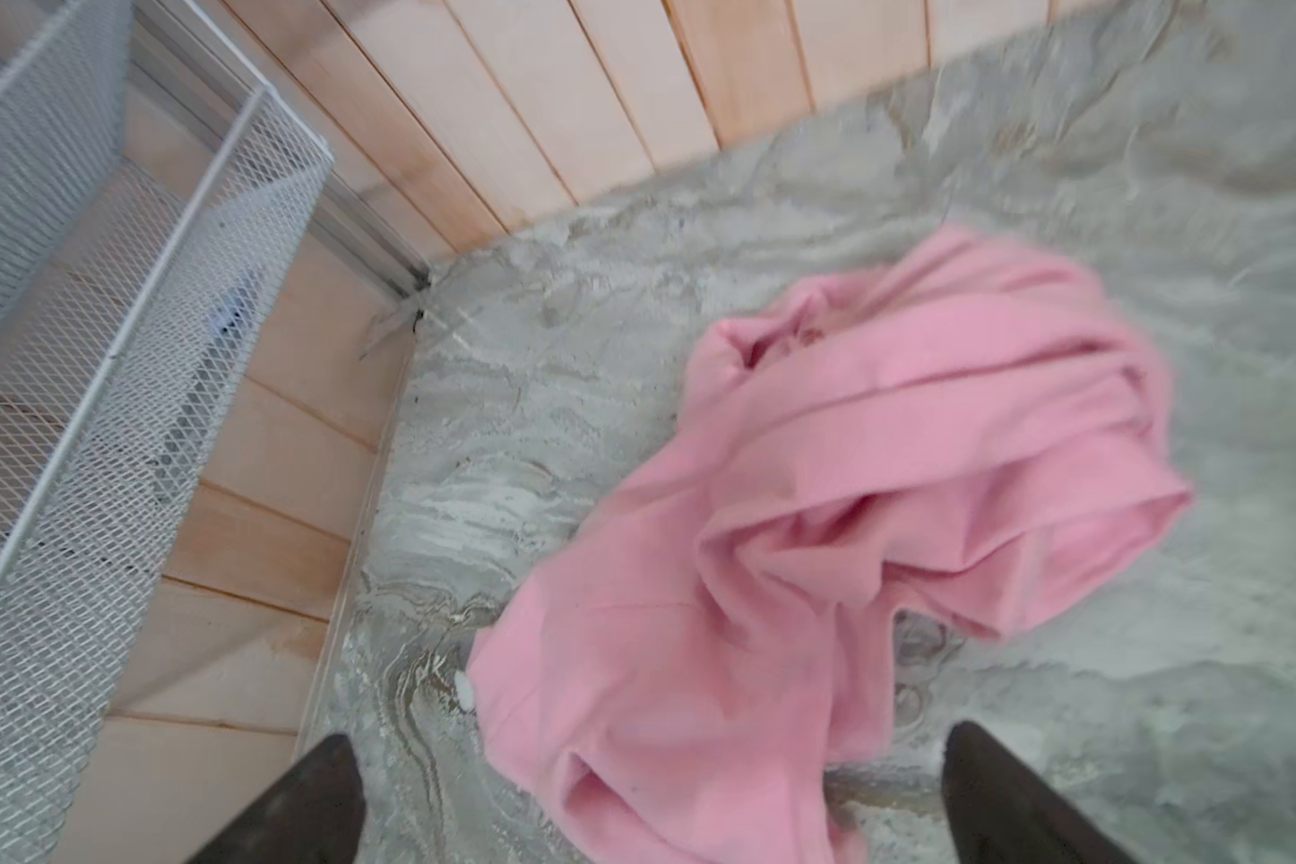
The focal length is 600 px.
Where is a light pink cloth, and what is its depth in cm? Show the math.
Position in the image: (914, 453)
Edge pixels: (577, 845), (1078, 267)
Apparent size = √((1078 − 577)² + (845 − 267)²) = 765 px
Real size ≈ 23.1 cm
Depth = focal length × real size / apparent size = 600 × 23.1 / 765 = 18.1 cm
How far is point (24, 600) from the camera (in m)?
0.193
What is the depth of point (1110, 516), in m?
0.181
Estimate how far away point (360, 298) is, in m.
0.496
